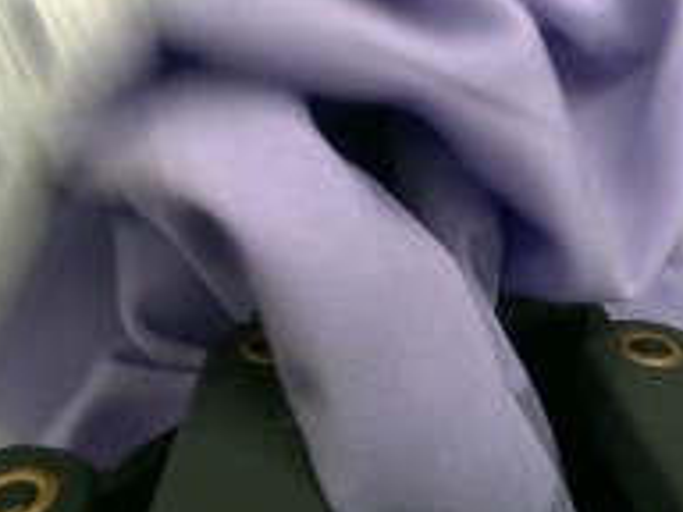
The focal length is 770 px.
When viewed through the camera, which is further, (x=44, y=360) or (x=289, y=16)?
(x=44, y=360)

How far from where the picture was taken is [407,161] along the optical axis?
0.08 m

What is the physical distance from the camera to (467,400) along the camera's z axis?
2.50 inches

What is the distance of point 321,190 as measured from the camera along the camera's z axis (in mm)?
71

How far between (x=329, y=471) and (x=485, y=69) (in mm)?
42

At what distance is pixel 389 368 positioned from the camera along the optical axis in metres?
0.06

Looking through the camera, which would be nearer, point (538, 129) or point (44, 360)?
point (538, 129)

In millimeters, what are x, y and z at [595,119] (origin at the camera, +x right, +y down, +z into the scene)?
(32, -17, 95)

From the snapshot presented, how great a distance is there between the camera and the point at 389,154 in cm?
8.4

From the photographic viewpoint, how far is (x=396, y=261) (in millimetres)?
68

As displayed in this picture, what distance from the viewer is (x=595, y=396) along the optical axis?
0.07 meters

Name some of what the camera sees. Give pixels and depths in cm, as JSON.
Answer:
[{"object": "purple cloth", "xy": [417, 307], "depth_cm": 6.6}]

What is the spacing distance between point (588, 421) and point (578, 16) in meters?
0.05

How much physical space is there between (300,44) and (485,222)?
2.7cm

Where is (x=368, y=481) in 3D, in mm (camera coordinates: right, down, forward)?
(2, 18, 61)

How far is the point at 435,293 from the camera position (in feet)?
0.22
